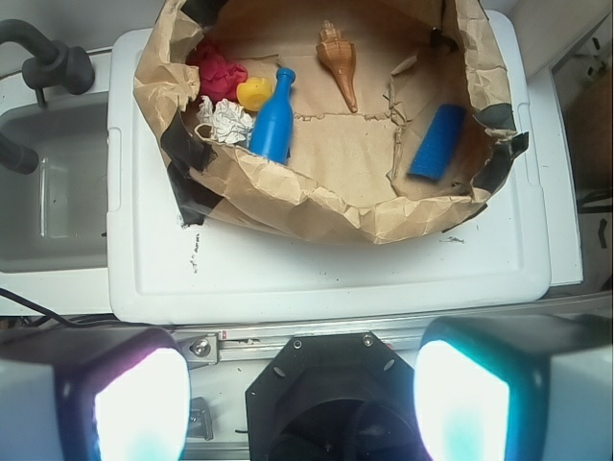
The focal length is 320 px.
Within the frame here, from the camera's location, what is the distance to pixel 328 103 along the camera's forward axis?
0.294 meters

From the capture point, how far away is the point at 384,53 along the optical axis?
0.298 meters

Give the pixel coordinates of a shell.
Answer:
(340, 62)

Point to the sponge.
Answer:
[439,140]

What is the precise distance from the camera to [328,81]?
0.970 feet

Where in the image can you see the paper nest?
[318, 206]

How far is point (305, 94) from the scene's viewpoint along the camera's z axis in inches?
11.59

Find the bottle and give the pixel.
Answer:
(271, 118)
